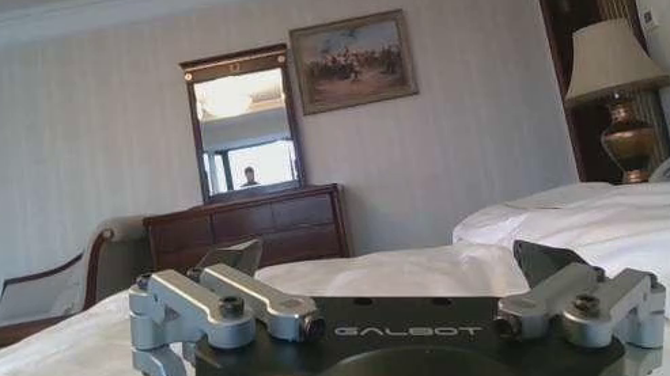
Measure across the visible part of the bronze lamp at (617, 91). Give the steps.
True span ≈ 57.1 cm
Opposite edges: (575, 34), (656, 143)
Apparent span = sqrt((656 - 575)^2 + (143 - 34)^2) = 136 px
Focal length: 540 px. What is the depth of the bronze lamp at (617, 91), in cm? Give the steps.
Depth = focal length * true span / apparent span = 540 * 57.1 / 136 = 226.7 cm
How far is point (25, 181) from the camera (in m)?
3.580
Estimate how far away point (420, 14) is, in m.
3.643
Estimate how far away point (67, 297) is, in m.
3.015
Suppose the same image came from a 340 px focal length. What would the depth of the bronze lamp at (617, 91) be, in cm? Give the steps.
Depth = focal length * true span / apparent span = 340 * 57.1 / 136 = 142.8 cm
